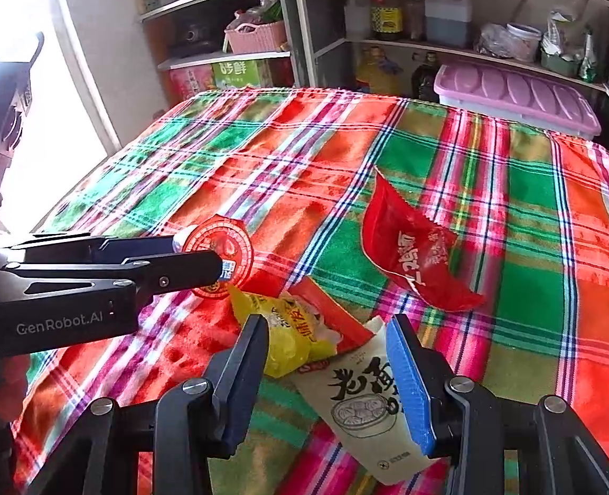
Operator: What is the depth value of the point at [136, 67]? Round it. Reply in plain English.
Robot: Roughly 106 centimetres from the viewpoint.
Operator: The point at [291, 267] — depth? Round it. Reply in plain English.
Robot: Depth: 19 centimetres.
Operator: From this vantage point, how far off is the point at [542, 52]? Round it. Reply in plain English.
Robot: Its depth is about 71 centimetres.
Operator: need distance the point at [378, 163] to the point at [136, 67]
Round it. Reply in plain English.
Robot: Looks like 130 centimetres.
Operator: How far off is the point at [315, 157] from whoever took this picture? Round it. Reply in plain English.
Robot: I'd say 27 centimetres.
